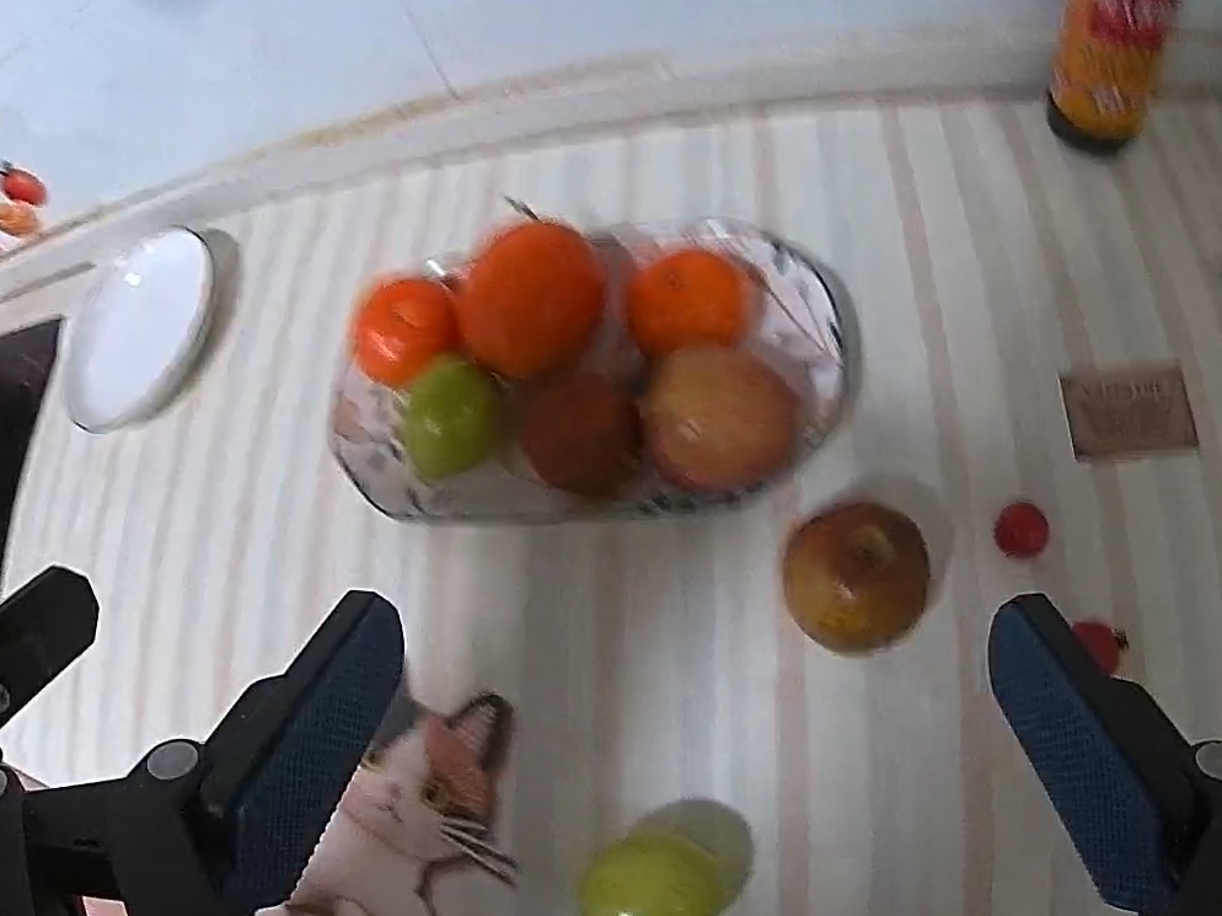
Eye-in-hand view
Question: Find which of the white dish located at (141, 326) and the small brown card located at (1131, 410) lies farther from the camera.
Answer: The white dish, by depth.

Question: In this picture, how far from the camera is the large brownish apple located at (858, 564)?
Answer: 28.5 centimeters or so.

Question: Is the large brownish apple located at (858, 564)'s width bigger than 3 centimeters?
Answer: yes

